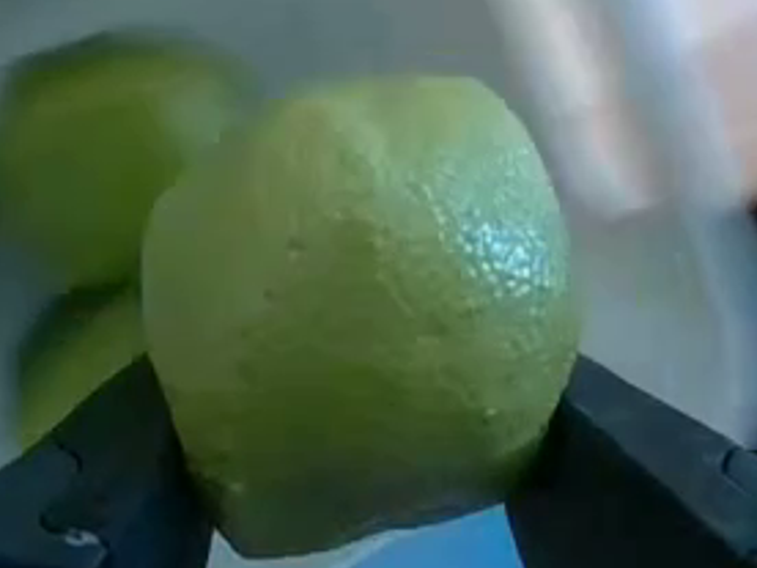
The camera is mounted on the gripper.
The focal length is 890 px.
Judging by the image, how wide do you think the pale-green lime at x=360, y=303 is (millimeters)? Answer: About 38 mm
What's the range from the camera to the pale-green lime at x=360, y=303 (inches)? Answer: About 2.9 in
